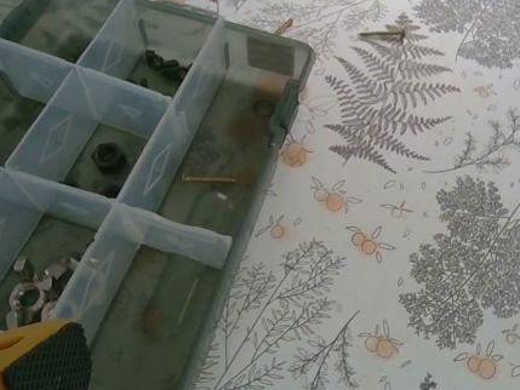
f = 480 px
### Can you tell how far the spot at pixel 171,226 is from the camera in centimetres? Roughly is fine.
The range from the camera to the spot at pixel 171,226 is 25 centimeters.

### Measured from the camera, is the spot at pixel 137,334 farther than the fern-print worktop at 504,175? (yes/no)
No.

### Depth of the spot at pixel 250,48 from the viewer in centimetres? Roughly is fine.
The camera is separated from the spot at pixel 250,48 by 33 centimeters.

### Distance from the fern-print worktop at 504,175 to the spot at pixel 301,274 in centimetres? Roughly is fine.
A straight line from the spot at pixel 301,274 to the fern-print worktop at 504,175 would be 16 centimeters long.

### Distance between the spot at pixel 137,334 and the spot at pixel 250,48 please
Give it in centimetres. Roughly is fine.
The actual distance between the spot at pixel 137,334 and the spot at pixel 250,48 is close to 20 centimeters.

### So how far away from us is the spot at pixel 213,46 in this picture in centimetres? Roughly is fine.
The camera's distance to the spot at pixel 213,46 comes out to 31 centimeters.

